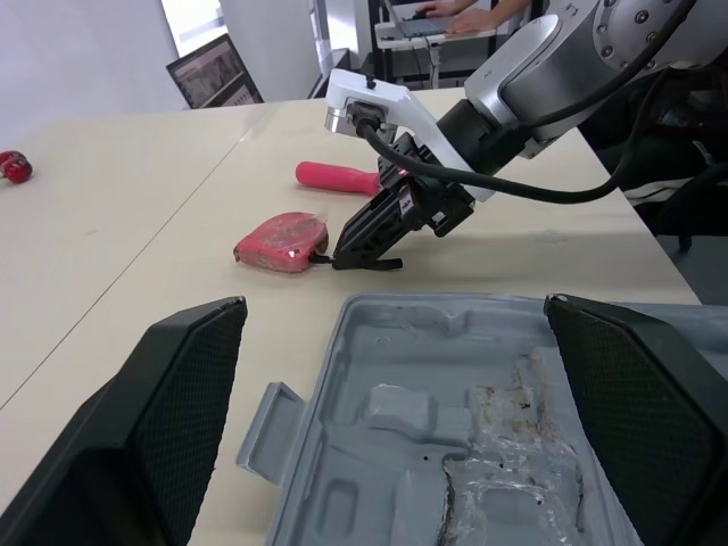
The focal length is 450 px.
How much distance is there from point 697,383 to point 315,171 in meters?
0.391

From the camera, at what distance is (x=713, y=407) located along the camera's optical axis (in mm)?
58

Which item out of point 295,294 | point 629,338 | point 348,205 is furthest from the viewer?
point 348,205

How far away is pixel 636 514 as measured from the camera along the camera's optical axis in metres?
0.071

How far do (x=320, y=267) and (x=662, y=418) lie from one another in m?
0.278

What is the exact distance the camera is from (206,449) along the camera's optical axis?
79 millimetres

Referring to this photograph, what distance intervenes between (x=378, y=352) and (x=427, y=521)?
9.9 cm

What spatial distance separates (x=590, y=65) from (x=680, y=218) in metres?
0.816

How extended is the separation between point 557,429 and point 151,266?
0.319m

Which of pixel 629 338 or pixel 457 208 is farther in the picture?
pixel 457 208

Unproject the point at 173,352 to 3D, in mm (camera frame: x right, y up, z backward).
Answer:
(-28, -12, -68)

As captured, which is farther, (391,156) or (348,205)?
(348,205)

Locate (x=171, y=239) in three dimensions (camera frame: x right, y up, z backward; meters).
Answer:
(-0.165, 0.031, -0.397)

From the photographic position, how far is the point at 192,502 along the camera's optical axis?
0.073m

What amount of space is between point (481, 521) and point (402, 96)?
207mm

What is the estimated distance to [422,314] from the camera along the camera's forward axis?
9.69 inches

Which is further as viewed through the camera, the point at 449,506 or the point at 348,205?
the point at 348,205

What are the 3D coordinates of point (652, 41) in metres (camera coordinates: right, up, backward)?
(0.132, 0.104, -0.193)

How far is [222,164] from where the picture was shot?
520 mm

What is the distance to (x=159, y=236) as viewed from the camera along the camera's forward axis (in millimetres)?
403

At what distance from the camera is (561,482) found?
18.0cm

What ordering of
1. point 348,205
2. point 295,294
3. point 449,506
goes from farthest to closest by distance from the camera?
point 348,205, point 295,294, point 449,506

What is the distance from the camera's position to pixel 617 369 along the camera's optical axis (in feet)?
0.248
